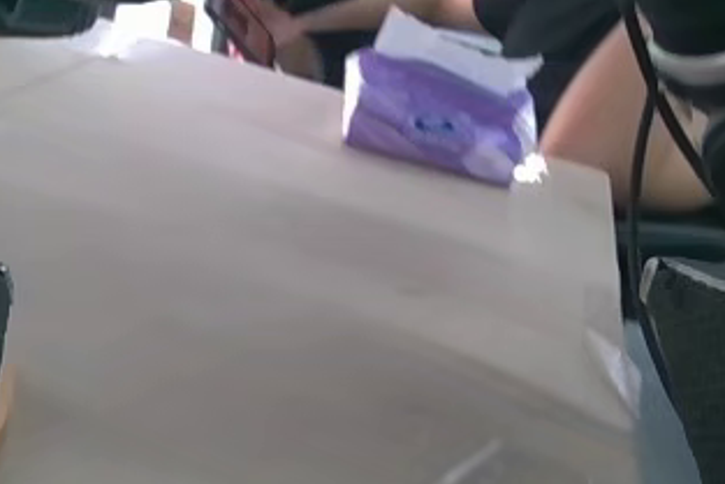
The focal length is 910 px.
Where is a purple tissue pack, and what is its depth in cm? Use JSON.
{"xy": [420, 112], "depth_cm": 60.7}
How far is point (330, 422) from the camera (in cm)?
33.7
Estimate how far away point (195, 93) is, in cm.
65.6
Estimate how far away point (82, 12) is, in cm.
25.5
